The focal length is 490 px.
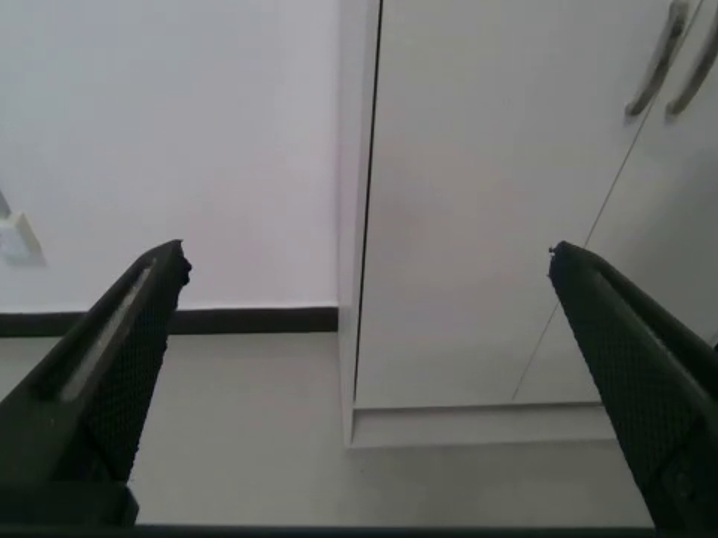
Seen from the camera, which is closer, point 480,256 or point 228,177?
point 480,256

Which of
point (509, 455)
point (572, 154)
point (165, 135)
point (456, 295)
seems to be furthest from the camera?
point (509, 455)

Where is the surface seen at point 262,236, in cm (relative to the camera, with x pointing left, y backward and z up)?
(14.9, -73.8, 4.9)

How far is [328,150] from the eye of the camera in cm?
65.4

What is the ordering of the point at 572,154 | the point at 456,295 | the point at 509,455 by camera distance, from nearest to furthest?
the point at 572,154 < the point at 456,295 < the point at 509,455

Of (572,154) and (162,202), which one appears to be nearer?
(572,154)

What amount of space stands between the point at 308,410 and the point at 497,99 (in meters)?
0.572

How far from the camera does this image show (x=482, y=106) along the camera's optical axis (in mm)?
371

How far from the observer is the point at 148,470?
692 mm

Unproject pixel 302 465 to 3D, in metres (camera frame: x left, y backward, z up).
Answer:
(0.085, -0.719, -0.293)

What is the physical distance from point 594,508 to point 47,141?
0.910 m

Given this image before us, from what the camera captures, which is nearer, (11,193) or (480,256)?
(480,256)

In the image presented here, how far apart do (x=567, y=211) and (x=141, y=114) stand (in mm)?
504

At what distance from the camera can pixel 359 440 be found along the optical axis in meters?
0.742

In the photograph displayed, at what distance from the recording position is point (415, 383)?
61.6 centimetres

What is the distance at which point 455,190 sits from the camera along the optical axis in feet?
1.378

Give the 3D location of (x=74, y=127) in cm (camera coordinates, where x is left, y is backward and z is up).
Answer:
(36.4, -60.0, 18.0)

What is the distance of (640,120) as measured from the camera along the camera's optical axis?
0.395 metres

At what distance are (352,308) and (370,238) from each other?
9.8cm

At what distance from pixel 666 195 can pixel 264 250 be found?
1.719 feet

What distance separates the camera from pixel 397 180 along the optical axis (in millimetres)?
405

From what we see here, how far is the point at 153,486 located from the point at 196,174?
1.476 ft

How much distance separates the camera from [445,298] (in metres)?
0.512
